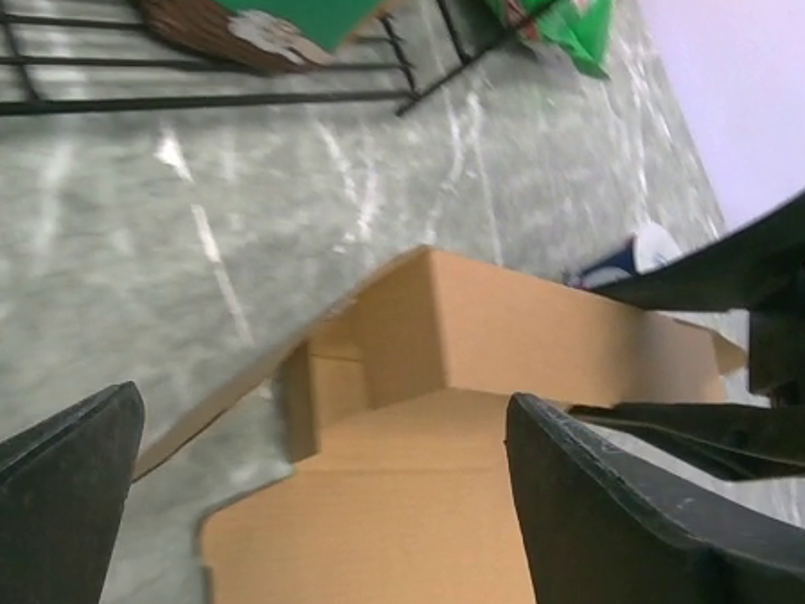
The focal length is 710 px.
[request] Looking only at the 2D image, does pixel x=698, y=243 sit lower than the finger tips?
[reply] no
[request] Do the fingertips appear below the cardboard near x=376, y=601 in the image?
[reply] no
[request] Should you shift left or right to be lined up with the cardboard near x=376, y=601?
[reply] right
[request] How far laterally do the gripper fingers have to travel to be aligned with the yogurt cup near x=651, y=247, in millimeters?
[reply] right by 183
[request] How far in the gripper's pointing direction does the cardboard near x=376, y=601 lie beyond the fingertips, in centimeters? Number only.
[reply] 1.6
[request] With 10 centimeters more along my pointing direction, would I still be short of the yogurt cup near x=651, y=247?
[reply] yes
